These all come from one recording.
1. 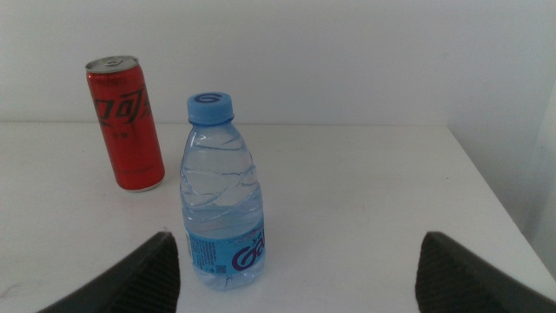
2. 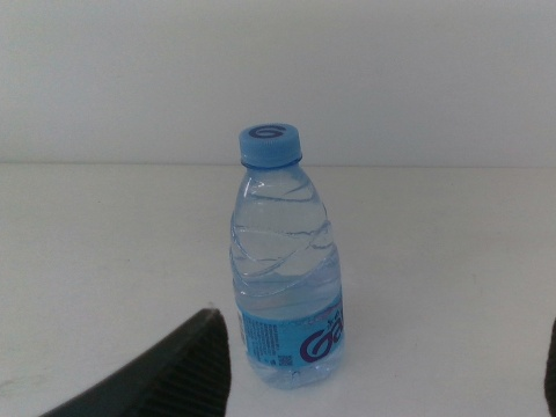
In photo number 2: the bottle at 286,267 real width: 65mm.
